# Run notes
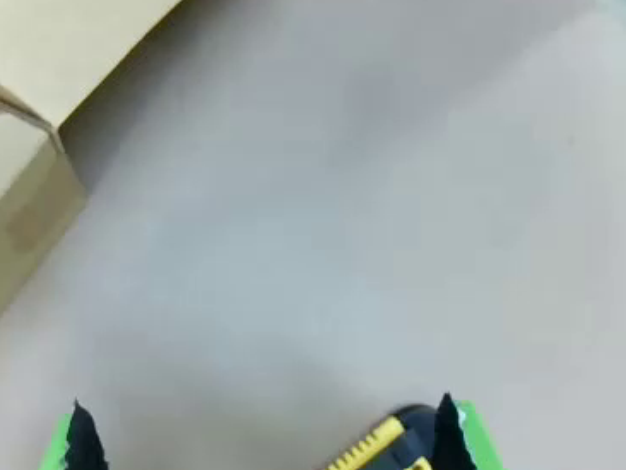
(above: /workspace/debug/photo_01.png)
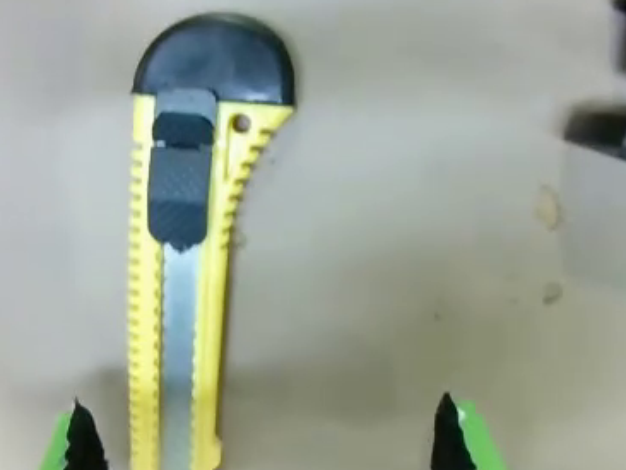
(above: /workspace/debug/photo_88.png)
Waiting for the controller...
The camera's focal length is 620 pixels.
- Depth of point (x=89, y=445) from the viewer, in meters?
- 0.138 meters
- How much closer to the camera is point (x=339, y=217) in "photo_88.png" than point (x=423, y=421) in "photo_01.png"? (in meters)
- 0.104 meters
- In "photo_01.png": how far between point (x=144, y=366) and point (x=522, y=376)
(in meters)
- 0.170 meters
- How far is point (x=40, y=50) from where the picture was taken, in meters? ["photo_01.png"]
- 0.165 meters
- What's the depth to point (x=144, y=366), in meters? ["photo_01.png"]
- 0.239 meters
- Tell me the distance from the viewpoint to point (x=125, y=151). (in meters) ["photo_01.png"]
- 0.252 meters
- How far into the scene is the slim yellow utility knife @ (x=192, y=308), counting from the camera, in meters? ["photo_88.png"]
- 0.150 meters
